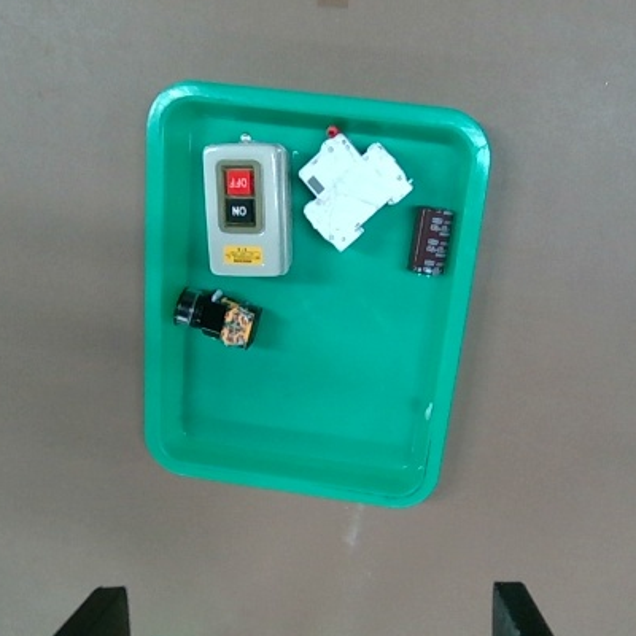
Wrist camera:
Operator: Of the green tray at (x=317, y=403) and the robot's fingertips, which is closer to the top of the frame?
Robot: the green tray at (x=317, y=403)
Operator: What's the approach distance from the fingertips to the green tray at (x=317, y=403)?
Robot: about 393 millimeters
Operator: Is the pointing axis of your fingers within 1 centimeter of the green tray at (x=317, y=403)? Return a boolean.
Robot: false
